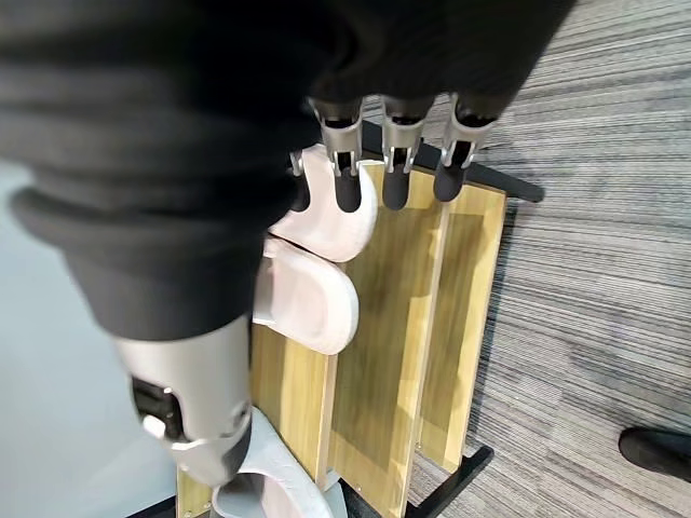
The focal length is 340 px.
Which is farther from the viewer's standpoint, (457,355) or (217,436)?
(457,355)

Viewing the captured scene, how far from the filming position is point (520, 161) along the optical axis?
61.6 cm

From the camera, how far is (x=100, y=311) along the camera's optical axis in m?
0.050

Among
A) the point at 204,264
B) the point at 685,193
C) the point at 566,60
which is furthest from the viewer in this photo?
the point at 566,60

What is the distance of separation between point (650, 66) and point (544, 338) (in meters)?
0.443

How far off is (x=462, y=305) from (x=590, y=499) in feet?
1.254

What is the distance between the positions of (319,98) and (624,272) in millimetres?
642

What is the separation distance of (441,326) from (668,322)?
0.321m

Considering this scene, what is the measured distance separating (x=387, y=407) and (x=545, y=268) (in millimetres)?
373

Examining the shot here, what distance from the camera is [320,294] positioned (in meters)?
0.307

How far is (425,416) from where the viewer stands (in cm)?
67.5

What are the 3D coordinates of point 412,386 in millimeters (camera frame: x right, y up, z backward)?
(116, -158, -486)

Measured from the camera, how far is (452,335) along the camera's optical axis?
62.3cm

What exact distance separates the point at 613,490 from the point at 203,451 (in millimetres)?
745

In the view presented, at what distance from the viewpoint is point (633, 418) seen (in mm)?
523

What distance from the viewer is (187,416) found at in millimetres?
60

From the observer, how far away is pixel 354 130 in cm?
12.4

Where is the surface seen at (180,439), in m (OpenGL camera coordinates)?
(-0.028, -0.030, -0.063)

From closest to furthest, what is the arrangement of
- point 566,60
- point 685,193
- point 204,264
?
point 204,264 < point 685,193 < point 566,60

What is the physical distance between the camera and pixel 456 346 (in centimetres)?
62.2

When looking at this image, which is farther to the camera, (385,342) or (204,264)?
(385,342)

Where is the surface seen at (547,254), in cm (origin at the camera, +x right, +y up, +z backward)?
(38.0, 4.1, -59.7)

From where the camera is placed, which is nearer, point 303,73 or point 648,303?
point 303,73
